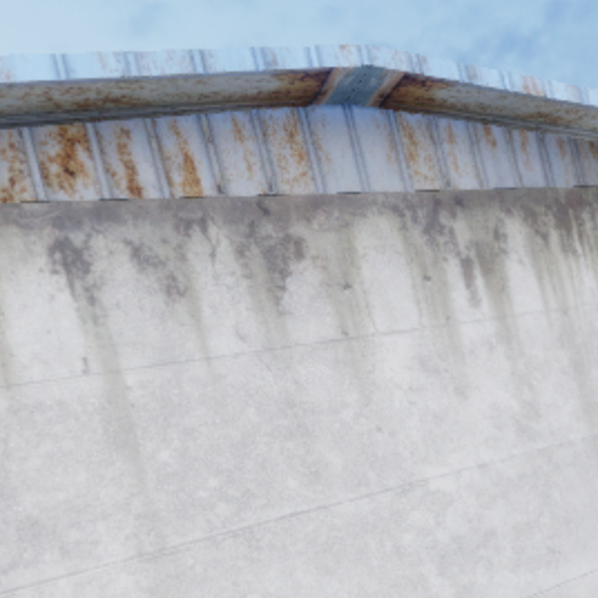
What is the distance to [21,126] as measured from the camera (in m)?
6.07

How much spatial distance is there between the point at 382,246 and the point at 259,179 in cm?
121

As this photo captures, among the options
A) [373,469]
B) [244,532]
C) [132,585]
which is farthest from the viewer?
[373,469]

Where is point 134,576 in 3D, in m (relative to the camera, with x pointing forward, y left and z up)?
(5.27, 1.21, -2.06)

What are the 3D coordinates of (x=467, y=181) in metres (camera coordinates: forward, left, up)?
(7.39, -1.72, 1.14)

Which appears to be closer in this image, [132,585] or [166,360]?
[132,585]

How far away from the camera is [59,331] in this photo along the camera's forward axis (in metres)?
5.70

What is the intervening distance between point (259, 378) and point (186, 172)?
1.74 meters

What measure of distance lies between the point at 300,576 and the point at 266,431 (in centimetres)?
123

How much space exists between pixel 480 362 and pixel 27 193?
3.98 meters

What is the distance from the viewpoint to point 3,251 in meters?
5.76

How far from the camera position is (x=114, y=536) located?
5333 mm

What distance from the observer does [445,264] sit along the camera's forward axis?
7.01 metres

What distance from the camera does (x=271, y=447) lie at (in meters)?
5.91

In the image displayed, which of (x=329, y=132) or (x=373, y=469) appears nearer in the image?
(x=373, y=469)

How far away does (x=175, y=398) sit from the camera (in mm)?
5797

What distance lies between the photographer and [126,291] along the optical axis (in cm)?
595

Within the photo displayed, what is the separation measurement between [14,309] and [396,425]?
10.1 feet

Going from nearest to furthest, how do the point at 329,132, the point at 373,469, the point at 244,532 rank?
the point at 244,532 < the point at 373,469 < the point at 329,132

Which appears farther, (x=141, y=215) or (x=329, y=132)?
(x=329, y=132)

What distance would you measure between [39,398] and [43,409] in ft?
0.28

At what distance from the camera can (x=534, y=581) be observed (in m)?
6.29

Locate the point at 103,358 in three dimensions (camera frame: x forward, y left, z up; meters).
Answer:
(5.73, 1.41, -0.49)
